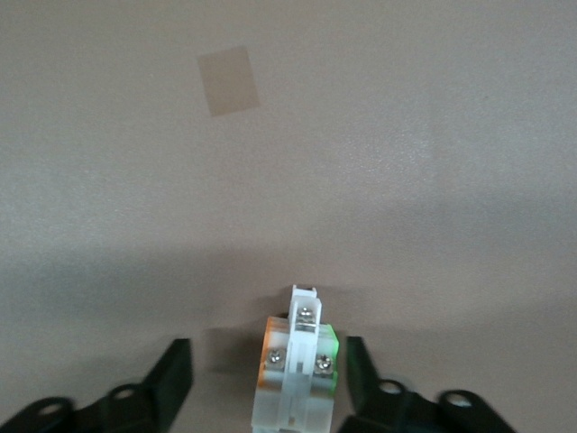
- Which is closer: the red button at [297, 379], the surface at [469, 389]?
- The red button at [297, 379]
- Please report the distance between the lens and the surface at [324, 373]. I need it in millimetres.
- 134 millimetres
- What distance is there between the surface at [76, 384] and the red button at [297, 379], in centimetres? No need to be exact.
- 11 centimetres
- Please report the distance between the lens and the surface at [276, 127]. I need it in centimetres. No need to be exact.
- 16 centimetres
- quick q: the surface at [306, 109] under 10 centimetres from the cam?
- No
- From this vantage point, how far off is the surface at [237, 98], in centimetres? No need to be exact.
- 16 centimetres
